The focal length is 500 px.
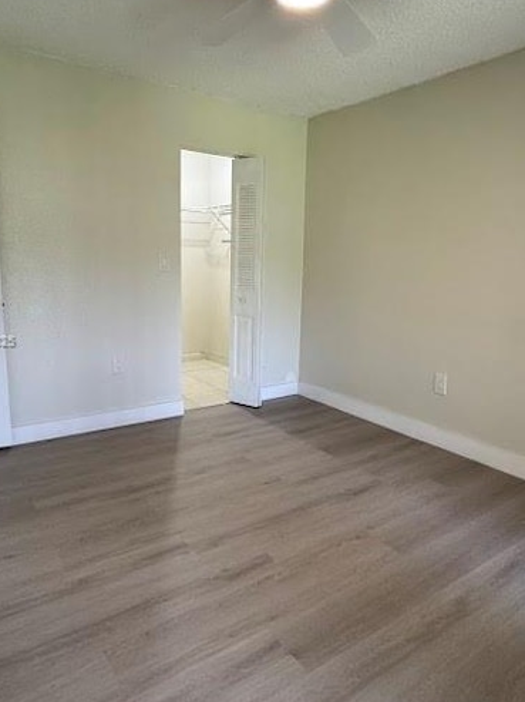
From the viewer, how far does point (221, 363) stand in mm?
5633

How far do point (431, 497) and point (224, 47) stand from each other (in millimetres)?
2744

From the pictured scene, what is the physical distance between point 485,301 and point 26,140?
301cm

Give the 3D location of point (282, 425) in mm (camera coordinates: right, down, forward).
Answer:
(156, 557, 3765)

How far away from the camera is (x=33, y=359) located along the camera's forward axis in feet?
10.9

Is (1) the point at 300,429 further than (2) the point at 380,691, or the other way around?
(1) the point at 300,429

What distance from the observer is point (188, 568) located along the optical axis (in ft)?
6.75

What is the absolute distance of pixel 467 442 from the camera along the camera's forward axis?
319 cm

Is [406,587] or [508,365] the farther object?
[508,365]

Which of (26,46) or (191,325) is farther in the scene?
(191,325)

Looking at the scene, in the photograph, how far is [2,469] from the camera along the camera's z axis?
9.73ft

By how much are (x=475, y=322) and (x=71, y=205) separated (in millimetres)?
2725

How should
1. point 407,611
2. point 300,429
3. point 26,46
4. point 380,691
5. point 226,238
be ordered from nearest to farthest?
1. point 380,691
2. point 407,611
3. point 26,46
4. point 300,429
5. point 226,238

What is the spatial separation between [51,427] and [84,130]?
1995 millimetres

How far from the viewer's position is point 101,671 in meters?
1.57

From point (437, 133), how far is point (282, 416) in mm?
2320

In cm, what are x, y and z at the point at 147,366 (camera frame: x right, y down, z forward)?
(-86, 11, 376)

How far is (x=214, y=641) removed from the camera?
1.69 meters

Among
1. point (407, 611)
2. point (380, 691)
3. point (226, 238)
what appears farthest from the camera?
point (226, 238)

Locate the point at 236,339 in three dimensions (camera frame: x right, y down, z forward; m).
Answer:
(-0.22, -0.10, 4.29)

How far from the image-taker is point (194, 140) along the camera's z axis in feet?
12.0

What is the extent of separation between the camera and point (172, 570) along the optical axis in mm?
2050

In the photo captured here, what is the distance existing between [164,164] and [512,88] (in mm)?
2285
